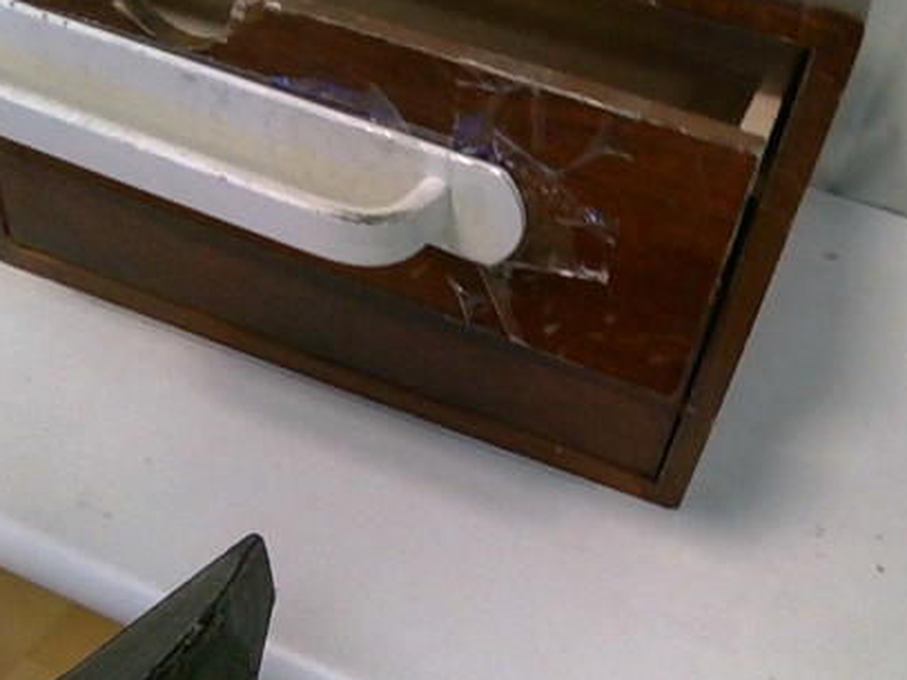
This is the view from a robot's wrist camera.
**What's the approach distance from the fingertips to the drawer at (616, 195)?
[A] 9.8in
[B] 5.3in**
[B]

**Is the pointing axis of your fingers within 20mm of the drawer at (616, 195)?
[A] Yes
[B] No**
[A]

